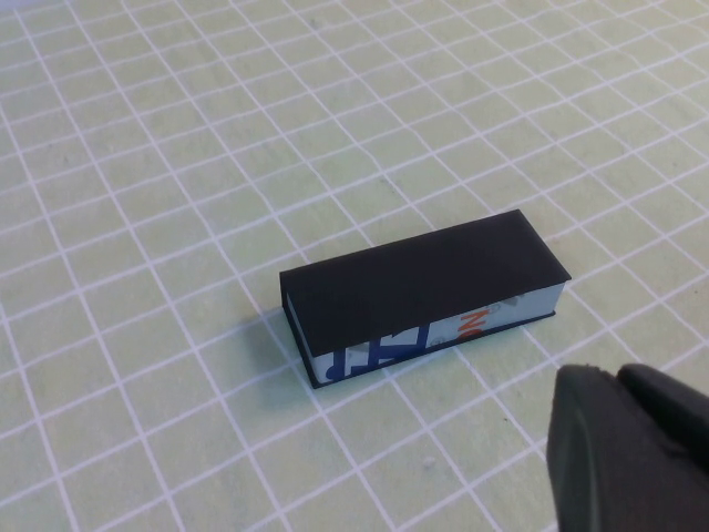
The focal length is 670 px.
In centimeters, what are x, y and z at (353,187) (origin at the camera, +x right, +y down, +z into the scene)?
(0.3, -7.2, 51.4)

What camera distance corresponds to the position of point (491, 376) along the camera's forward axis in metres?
0.414

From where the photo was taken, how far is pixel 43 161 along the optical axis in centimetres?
52.3

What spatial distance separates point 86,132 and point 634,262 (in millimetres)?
430

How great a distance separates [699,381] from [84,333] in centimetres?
38.3

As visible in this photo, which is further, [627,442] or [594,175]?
[594,175]

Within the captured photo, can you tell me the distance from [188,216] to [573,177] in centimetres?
29.6

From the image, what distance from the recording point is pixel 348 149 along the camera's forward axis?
542 millimetres

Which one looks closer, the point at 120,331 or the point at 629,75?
the point at 120,331

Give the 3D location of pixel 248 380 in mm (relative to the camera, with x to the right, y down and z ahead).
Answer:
(-62, 60, 408)

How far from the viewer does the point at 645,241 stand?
1.601ft

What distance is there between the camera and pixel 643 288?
46.0 centimetres

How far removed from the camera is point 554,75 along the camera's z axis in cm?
61.1

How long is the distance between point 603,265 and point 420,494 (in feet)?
0.708

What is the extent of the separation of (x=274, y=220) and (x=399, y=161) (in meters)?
0.116

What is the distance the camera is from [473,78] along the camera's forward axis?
0.605 meters

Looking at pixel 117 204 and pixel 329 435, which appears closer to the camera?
pixel 329 435

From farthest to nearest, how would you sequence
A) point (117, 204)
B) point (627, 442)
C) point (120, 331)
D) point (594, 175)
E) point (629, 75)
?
point (629, 75)
point (594, 175)
point (117, 204)
point (120, 331)
point (627, 442)

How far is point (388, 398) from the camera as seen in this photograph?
402 millimetres

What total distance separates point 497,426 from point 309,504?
118 millimetres

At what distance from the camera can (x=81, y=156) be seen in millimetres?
527

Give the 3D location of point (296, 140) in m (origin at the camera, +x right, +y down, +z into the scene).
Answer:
(-0.044, -0.115, 0.547)

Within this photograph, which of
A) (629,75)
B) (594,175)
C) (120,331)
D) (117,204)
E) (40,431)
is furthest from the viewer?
(629,75)
